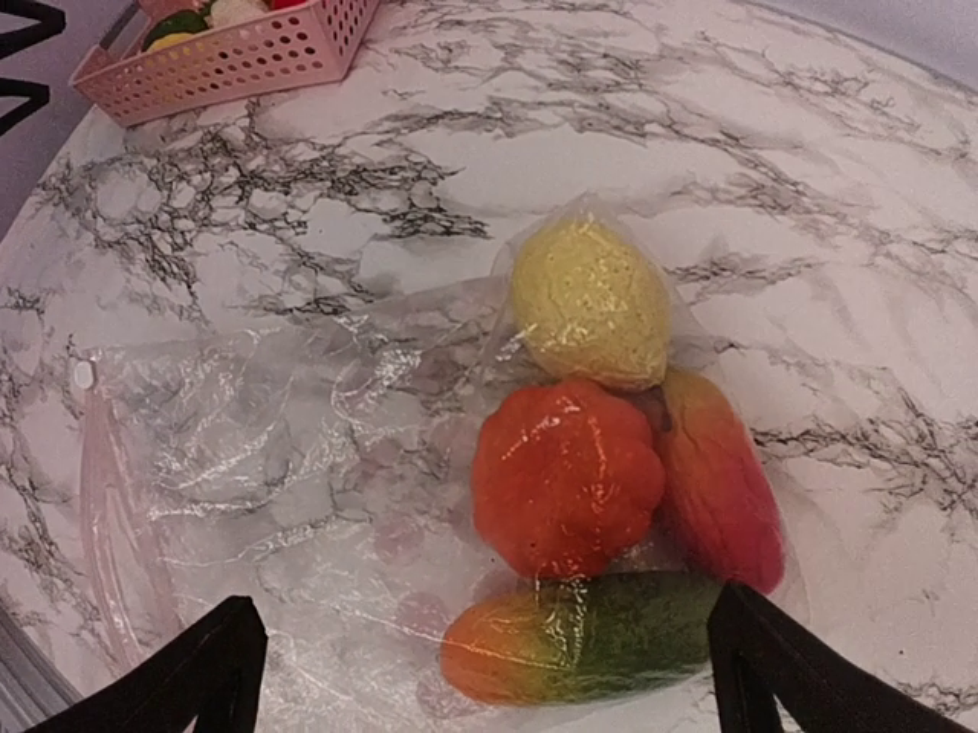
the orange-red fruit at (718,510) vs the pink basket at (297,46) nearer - The orange-red fruit.
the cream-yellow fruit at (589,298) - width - 7 centimeters.
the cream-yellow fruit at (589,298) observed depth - 20 centimeters.
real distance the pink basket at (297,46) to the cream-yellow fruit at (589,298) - 31 centimeters.
